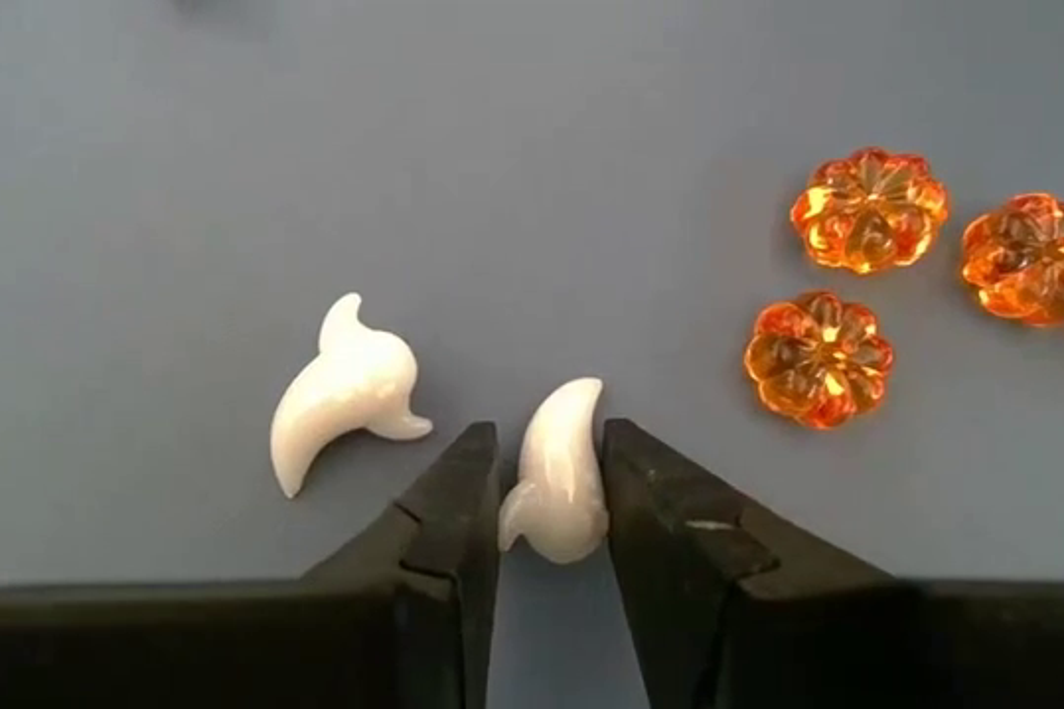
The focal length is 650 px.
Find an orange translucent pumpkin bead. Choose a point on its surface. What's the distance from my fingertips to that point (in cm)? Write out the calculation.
Where the fingertips would meet: at (548, 467), depth ≈ 10.9 cm
Orange translucent pumpkin bead: at (869, 214), depth ≈ 11.1 cm
Ahead = object depth - fingertip depth = 11.1 - 10.9 = 0.2 cm
Right of the fingertips ≈ 5.6 cm
Down from the fingertips ≈ -4.3 cm
Total distance = √(ahead² + right² + down²) = √(0.2² + 5.6² + (-4.3)²) = 7.1 cm
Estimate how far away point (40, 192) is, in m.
0.122
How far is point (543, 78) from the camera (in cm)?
12.7
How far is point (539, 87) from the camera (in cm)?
12.6
